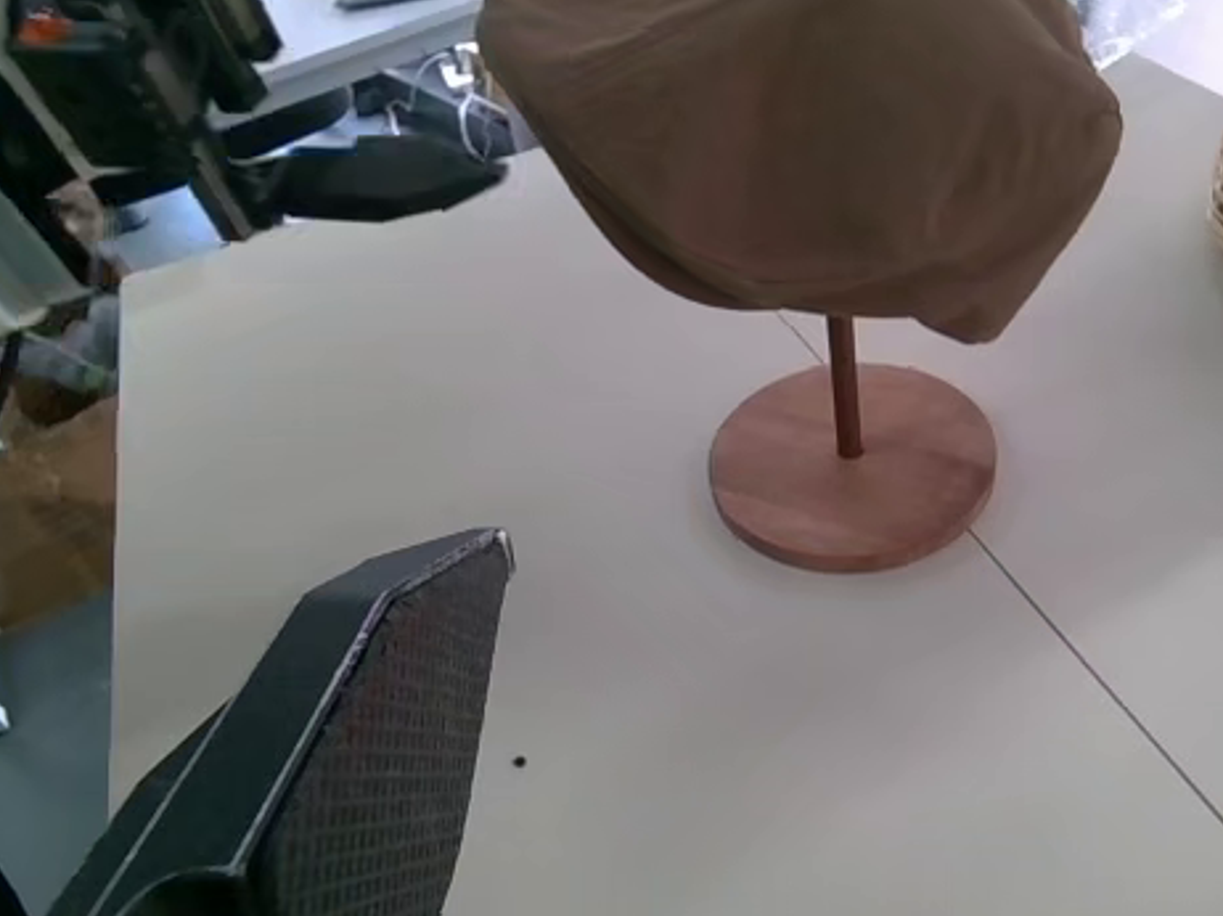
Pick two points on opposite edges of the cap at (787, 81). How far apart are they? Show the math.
Physical size ≈ 21.4 cm
Edges: (478, 37), (1120, 130)
Size in pixels = √((1120 − 478)² + (130 − 37)²) = 649 px
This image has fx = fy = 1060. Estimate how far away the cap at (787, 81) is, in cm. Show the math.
Distance = focal length × physical size / size in pixels = 1060 × 21.4 / 649 = 35.0 cm
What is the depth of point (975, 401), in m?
0.529
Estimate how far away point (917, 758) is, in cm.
38.7
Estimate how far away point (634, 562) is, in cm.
47.6
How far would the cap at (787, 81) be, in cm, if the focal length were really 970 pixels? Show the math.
Distance = focal length × physical size / size in pixels = 970 × 21.4 / 649 = 32.0 cm
